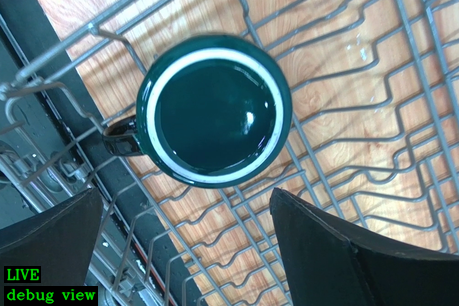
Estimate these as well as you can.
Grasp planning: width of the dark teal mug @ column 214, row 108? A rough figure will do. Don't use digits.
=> eight centimetres
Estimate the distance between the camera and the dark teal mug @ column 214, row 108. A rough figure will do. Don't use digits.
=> fifteen centimetres
